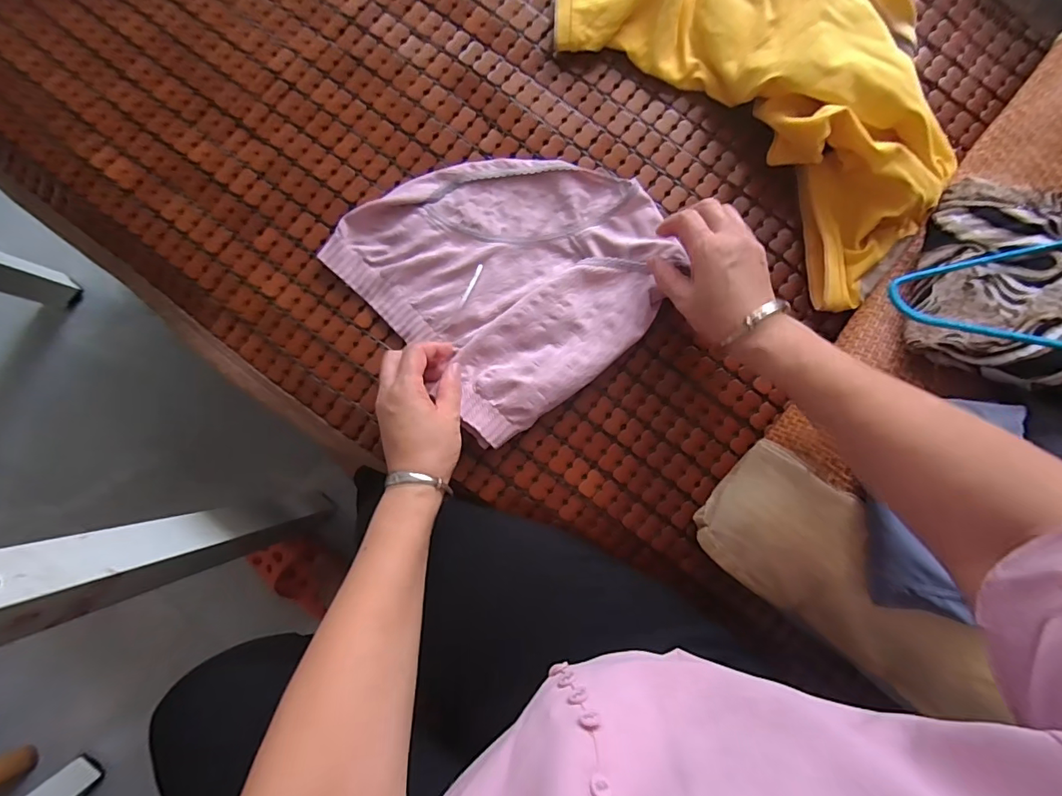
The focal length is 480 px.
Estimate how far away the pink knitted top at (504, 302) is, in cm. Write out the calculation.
Edge pixels: (465, 427), (678, 242)
Real size ≈ 26.3 cm
Size in the image = sqrt((678 - 465)^2 + (427 - 242)^2) = 282 px
Distance from the camera = focal length * real size / size in the image = 480 * 26.3 / 282 = 44.8 cm
